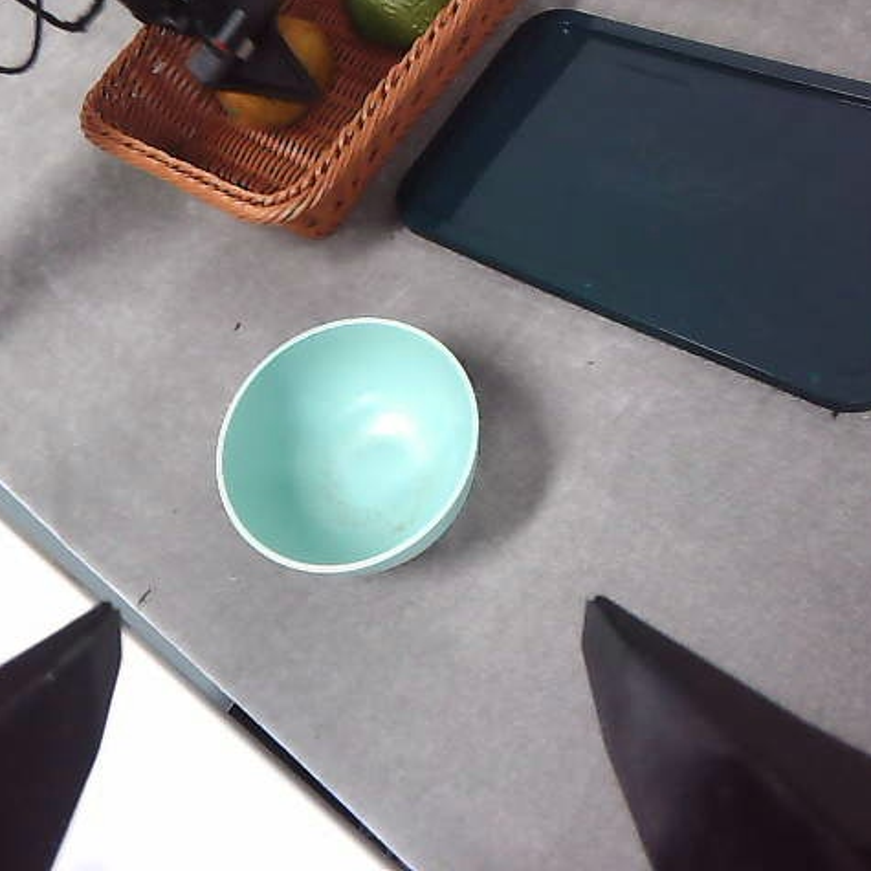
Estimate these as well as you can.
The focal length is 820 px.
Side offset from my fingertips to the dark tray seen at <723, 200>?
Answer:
Approximately 7.1 inches to the right.
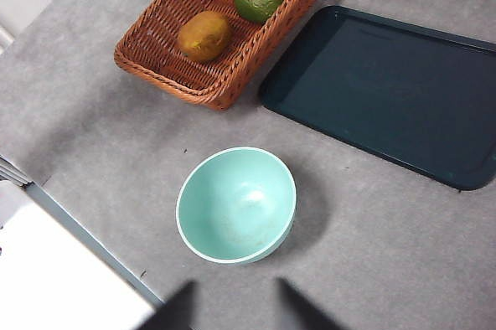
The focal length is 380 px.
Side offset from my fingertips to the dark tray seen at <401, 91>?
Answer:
Approximately 7.0 inches to the right.
